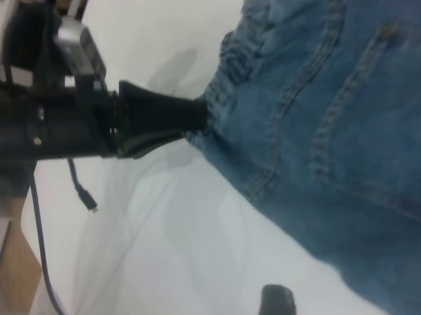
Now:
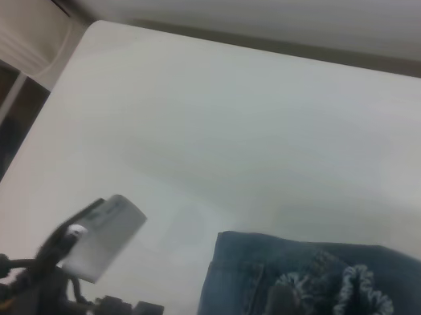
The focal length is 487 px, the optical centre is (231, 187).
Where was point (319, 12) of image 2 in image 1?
out of view
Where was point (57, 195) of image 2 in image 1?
[127, 56]
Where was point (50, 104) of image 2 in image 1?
out of view
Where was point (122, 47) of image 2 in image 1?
out of view
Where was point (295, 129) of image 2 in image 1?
out of view
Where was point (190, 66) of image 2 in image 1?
out of view
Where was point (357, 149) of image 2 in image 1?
out of view
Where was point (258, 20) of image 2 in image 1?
out of view
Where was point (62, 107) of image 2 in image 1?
out of view
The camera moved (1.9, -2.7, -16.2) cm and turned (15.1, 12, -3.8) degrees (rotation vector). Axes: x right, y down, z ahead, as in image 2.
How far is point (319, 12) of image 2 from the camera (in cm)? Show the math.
In image 1: out of view, so can't triangulate
Depth by eye ≈ 51.9 cm
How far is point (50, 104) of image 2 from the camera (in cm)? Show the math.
In image 1: out of view, so can't triangulate
Depth by eye ≈ 82.1 cm
